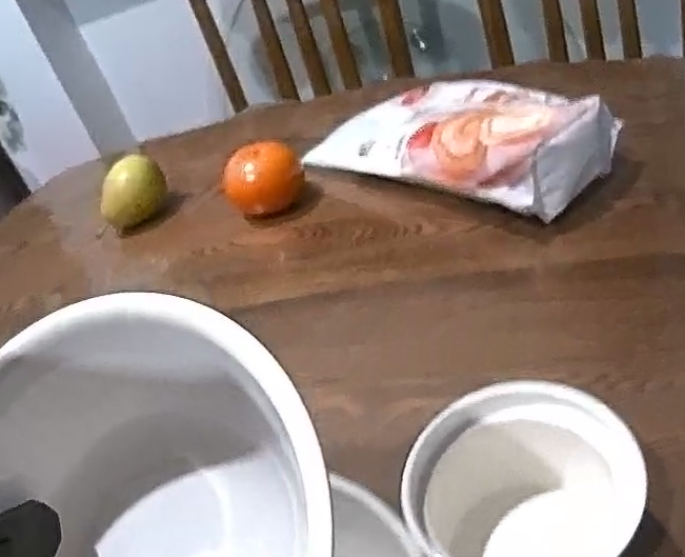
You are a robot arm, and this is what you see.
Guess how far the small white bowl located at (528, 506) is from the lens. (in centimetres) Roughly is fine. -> Around 24 centimetres
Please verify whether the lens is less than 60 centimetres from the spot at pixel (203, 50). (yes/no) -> No
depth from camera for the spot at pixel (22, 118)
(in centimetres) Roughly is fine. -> Around 134 centimetres
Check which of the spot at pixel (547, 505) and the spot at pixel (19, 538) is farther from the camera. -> The spot at pixel (547, 505)
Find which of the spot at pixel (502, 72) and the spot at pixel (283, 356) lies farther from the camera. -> The spot at pixel (502, 72)
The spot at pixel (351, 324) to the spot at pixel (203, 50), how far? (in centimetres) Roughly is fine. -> Around 123 centimetres
